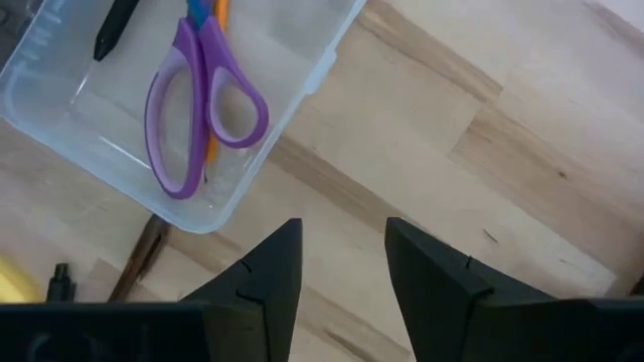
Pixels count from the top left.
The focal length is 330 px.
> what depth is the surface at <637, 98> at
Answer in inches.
8.1
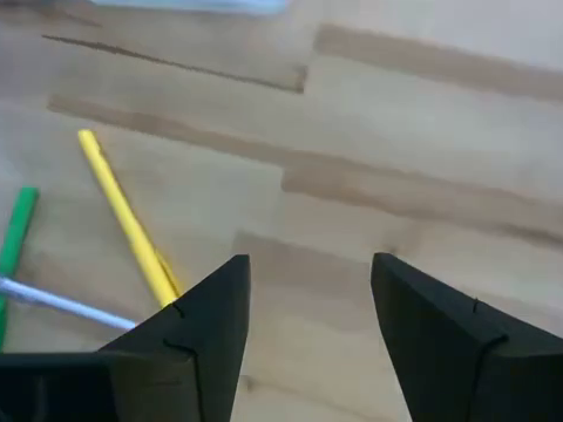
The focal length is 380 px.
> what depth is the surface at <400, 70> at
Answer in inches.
8.7
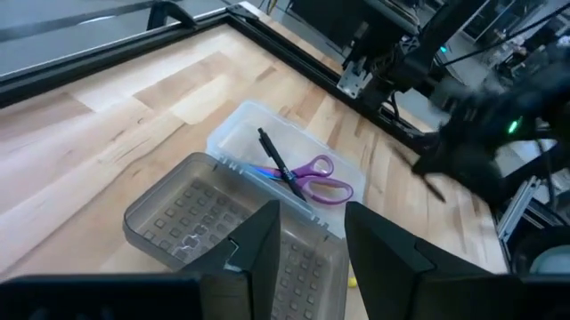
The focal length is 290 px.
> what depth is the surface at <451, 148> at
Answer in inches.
15.6
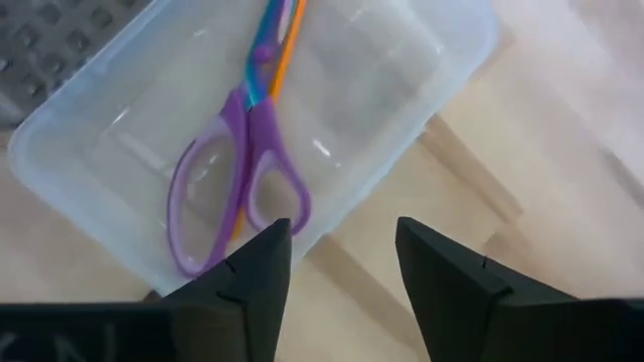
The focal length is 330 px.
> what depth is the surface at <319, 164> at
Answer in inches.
7.8
